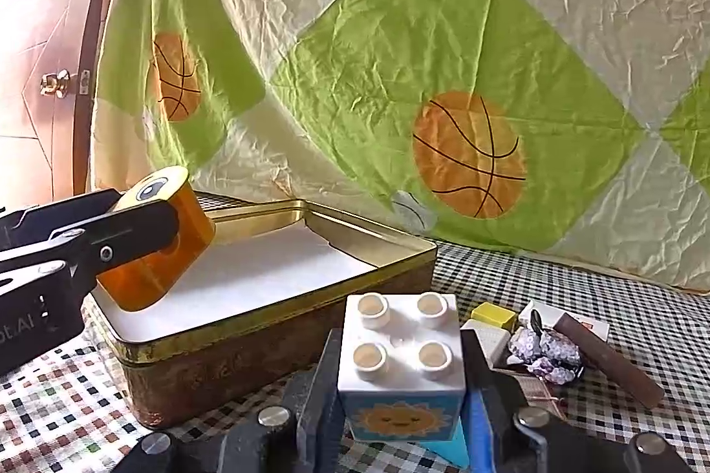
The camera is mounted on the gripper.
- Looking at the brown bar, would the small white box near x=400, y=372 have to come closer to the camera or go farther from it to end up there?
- Farther.
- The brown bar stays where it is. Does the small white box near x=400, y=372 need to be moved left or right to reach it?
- Right.
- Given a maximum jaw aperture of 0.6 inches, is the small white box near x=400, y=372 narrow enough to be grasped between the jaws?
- No.
